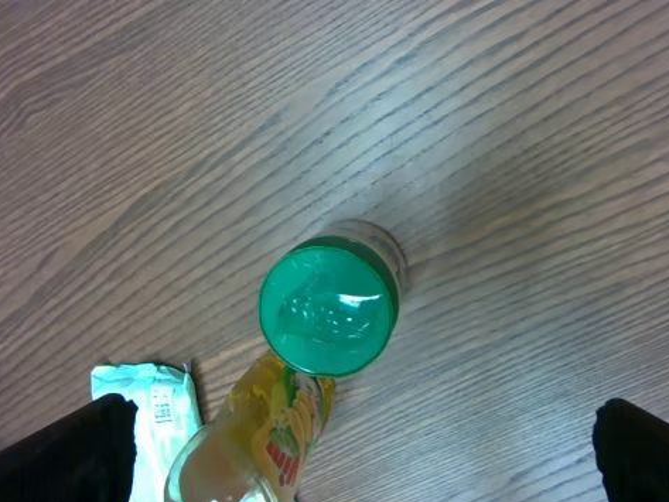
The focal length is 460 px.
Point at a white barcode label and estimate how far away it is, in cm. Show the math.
Pixel: (161, 395)
Edges: (160, 387), (162, 423)
Span in pixels = √((162 − 160)² + (423 − 387)²) = 36 px
Real span ≈ 2.4 cm
Distance = focal length × real span ÷ span in pixels = 460 × 2.4 ÷ 36 = 30.7 cm
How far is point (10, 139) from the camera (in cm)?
30.6
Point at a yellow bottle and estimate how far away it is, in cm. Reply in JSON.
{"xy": [236, 471], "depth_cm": 20.9}
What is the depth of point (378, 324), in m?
0.211
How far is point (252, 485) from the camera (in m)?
0.209
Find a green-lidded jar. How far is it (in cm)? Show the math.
Pixel: (331, 289)
Edges: (296, 246), (378, 354)
Span in pixels = √((378 − 296)² + (354 − 246)²) = 136 px
Real span ≈ 6.3 cm
Distance = focal length × real span ÷ span in pixels = 460 × 6.3 ÷ 136 = 21.3 cm
